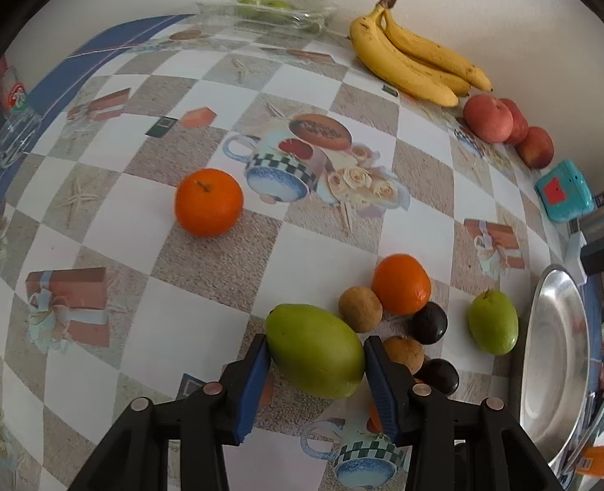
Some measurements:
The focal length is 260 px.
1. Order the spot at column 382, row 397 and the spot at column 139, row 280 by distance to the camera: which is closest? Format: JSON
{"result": "spot at column 382, row 397"}
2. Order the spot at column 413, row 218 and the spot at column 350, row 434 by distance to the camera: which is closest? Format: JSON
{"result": "spot at column 350, row 434"}
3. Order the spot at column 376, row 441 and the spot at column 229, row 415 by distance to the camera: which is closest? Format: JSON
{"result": "spot at column 229, row 415"}
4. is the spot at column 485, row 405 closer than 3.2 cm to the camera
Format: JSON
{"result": false}
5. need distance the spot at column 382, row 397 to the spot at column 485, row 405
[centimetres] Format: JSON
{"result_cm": 3.7}
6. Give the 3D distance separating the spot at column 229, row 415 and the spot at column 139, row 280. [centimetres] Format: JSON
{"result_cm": 10.5}
